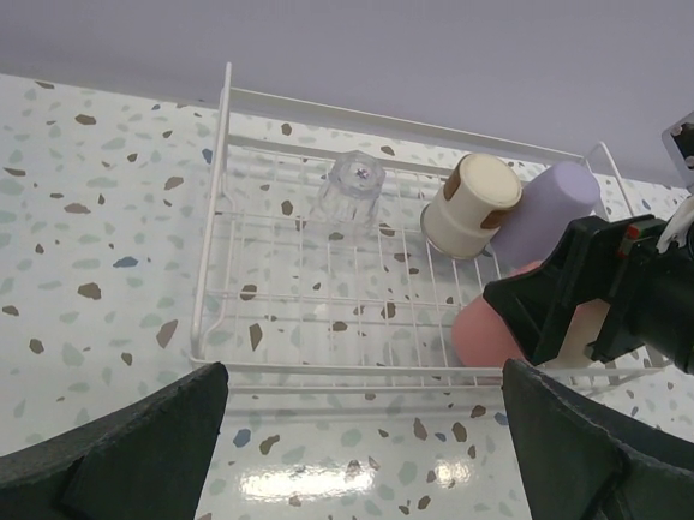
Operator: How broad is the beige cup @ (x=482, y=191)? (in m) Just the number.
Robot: 0.064
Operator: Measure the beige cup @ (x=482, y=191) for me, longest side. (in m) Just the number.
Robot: 0.105
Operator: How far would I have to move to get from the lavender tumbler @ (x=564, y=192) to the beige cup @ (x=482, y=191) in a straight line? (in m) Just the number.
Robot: 0.078
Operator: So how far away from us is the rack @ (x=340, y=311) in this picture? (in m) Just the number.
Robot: 0.467
